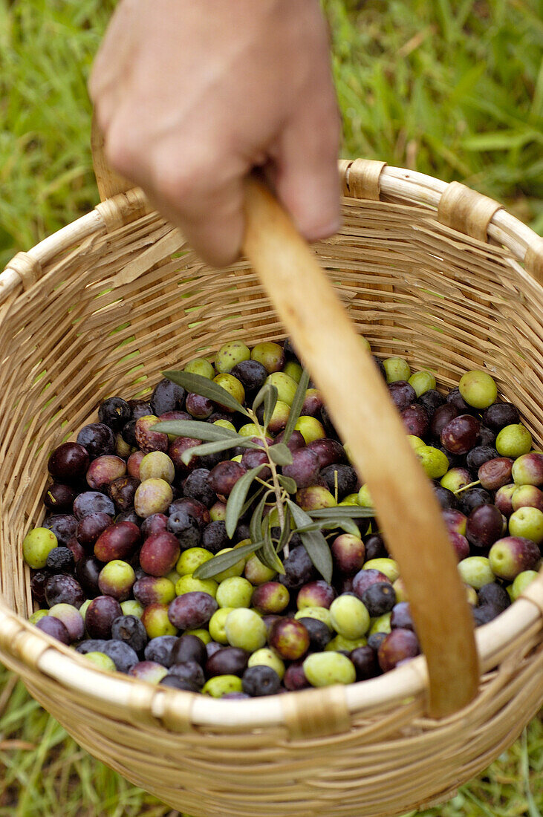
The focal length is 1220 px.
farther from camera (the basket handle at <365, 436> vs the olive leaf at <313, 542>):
olive leaf
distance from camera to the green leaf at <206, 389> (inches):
29.1
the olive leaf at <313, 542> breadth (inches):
0.5
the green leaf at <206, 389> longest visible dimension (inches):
2.3
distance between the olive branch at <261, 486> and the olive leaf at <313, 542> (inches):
2.2
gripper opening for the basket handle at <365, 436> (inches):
0.9
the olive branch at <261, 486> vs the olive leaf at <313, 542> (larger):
olive branch
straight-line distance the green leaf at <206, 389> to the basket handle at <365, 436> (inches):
9.8
